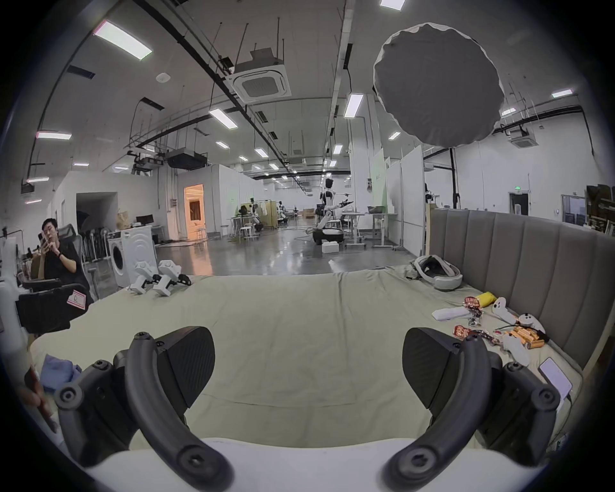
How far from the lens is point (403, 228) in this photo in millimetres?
3257

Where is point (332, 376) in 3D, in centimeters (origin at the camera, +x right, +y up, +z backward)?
(5.6, -29.2, -33.9)

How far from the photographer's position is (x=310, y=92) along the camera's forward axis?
15.495 ft

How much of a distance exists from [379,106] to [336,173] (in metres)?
3.322

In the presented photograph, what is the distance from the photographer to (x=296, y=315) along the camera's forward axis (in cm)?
61.1

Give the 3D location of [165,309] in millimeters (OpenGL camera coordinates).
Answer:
(-615, -274, -603)

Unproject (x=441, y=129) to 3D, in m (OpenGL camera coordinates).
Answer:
(0.841, 0.735, -0.784)

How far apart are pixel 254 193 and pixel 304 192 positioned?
2.136 meters

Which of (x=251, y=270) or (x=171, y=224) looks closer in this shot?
(x=251, y=270)

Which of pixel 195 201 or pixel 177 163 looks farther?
pixel 195 201

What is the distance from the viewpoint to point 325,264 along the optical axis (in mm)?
2940

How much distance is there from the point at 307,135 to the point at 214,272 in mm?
6789

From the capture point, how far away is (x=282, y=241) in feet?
16.969

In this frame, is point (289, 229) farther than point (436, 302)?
Yes

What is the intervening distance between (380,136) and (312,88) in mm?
2881

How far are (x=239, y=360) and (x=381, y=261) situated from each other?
9.119 ft

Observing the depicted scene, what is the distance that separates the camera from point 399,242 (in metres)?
3.474

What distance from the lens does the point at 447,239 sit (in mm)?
793

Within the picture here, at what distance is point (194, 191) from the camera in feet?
21.623

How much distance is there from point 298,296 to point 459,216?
2.858ft

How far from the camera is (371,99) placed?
5.041 m

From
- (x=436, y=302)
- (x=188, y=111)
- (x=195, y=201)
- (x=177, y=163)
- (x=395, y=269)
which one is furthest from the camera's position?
(x=195, y=201)

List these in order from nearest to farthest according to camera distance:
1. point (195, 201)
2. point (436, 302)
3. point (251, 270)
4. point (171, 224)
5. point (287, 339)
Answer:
point (287, 339), point (436, 302), point (251, 270), point (171, 224), point (195, 201)
